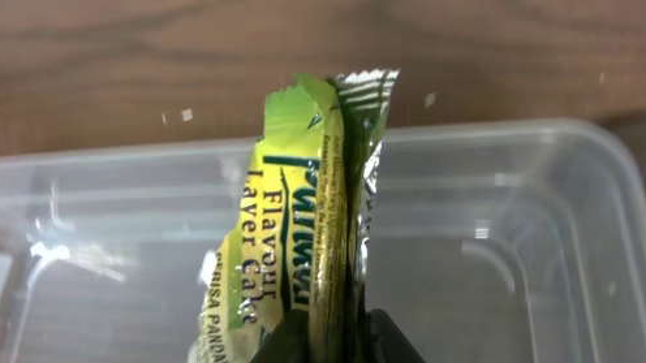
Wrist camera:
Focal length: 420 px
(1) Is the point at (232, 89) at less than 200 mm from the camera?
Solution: no
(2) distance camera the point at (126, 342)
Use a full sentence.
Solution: The point at (126, 342) lies at roughly 240 mm from the camera.
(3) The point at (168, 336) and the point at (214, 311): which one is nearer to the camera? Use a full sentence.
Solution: Out of the point at (168, 336) and the point at (214, 311), closest to the camera is the point at (214, 311).
